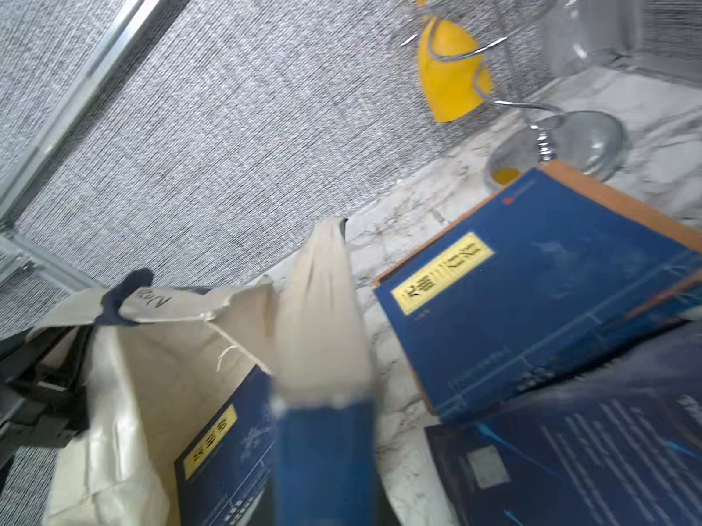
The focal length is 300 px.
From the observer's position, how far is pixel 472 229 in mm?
299

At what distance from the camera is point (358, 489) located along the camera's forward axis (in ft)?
0.209

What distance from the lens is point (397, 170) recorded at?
0.592m

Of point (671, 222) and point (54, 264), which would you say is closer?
point (671, 222)

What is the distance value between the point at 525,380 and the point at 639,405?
59 millimetres

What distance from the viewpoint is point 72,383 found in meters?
0.255

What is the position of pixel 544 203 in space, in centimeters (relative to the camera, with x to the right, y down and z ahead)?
(16.7, -4.9, 27.2)

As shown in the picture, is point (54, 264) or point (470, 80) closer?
point (470, 80)

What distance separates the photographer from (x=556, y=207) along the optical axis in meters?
0.266

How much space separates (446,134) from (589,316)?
42.5cm

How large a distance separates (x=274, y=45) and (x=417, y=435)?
54.7 cm

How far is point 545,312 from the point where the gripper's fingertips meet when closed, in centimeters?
20.1

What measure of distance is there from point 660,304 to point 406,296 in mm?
171

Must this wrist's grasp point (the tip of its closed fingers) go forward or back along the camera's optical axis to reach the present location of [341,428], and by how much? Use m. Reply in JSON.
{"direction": "back", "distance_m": 0.036}

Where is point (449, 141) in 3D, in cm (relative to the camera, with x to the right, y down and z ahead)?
(17.9, -21.1, 56.3)

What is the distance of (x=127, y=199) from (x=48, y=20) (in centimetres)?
29.1

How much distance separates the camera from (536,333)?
0.736 ft

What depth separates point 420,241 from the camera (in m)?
0.483

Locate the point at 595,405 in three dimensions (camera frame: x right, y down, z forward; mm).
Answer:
(165, 90, 218)

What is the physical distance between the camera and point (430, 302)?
287mm

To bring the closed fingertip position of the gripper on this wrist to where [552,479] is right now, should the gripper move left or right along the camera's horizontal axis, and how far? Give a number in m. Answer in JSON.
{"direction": "right", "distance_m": 0.142}

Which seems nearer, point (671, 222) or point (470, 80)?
point (671, 222)

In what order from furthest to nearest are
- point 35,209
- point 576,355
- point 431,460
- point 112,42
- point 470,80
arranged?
point 35,209 → point 112,42 → point 470,80 → point 431,460 → point 576,355

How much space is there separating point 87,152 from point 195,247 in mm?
266

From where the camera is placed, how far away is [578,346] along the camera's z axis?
0.705 ft

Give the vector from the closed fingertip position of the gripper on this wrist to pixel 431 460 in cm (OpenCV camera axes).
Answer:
(8.1, 12.3, 19.1)

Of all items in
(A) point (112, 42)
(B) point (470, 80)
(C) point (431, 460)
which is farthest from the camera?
(A) point (112, 42)
